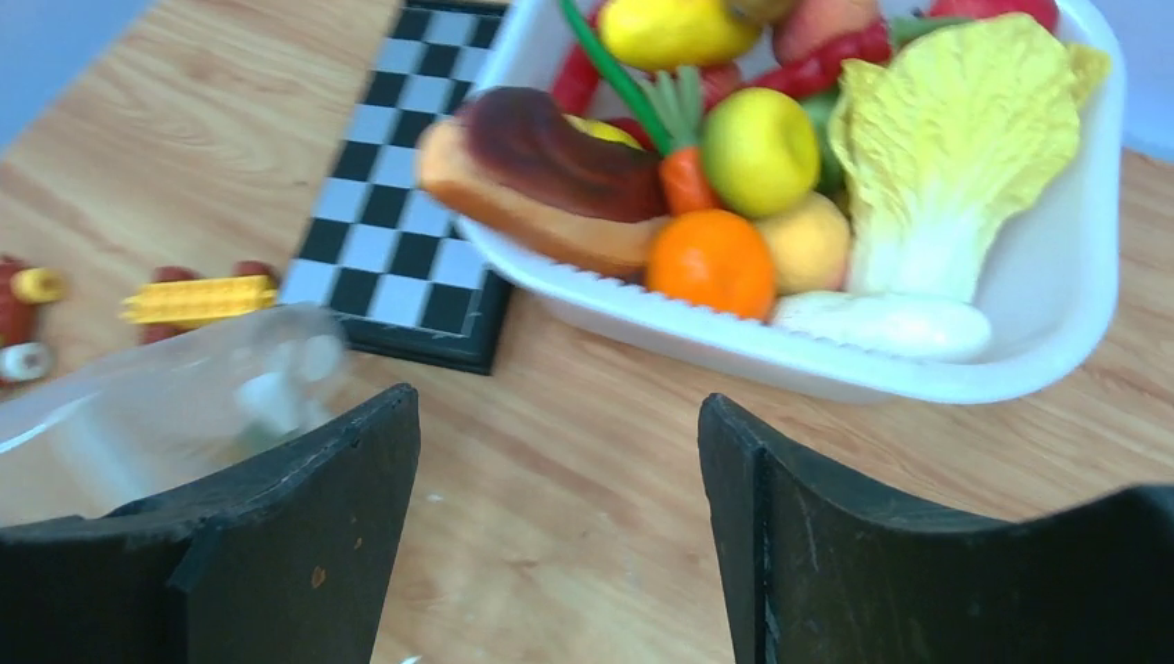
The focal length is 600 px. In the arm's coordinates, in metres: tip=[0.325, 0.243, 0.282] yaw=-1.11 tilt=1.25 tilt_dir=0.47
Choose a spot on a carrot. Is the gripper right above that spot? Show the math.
Carrot: pixel (674, 96)
Spot straight below the gripper: (594, 502)
Error right in the image: about 0.058 m
Error up in the image: about 0.241 m
Image right, in the arm's axes = (cos(yaw), sin(yaw)) = (cos(-1.11), sin(-1.11)) = (0.445, -0.896)
Image up, in the arm's axes = (-sin(yaw), cos(yaw)) = (0.896, 0.445)
Move = error right * image right + error up * image up = 0.058 * (0.445, -0.896) + 0.241 * (0.896, 0.445) = (0.242, 0.055) m
New position = tip + move = (0.325, 0.243) + (0.242, 0.055) = (0.567, 0.298) m
Length of the move = sqrt(0.242^2 + 0.055^2) = 0.248 m
Lined up (within 0.02 m)? 0.248 >= 0.02, so no
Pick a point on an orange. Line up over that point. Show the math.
Orange: pixel (710, 266)
Spot straight below the gripper: (594, 502)
Error right in the image: about 0.072 m
Error up in the image: about 0.117 m
Image right, in the arm's axes = (cos(yaw), sin(yaw)) = (cos(-1.11), sin(-1.11)) = (0.445, -0.896)
Image up, in the arm's axes = (-sin(yaw), cos(yaw)) = (0.896, 0.445)
Move = error right * image right + error up * image up = 0.072 * (0.445, -0.896) + 0.117 * (0.896, 0.445) = (0.137, -0.012) m
New position = tip + move = (0.325, 0.243) + (0.137, -0.012) = (0.462, 0.231) m
Length of the move = sqrt(0.137^2 + (-0.012)^2) = 0.138 m
Already lined up (within 0.02 m)? 0.138 >= 0.02, so no
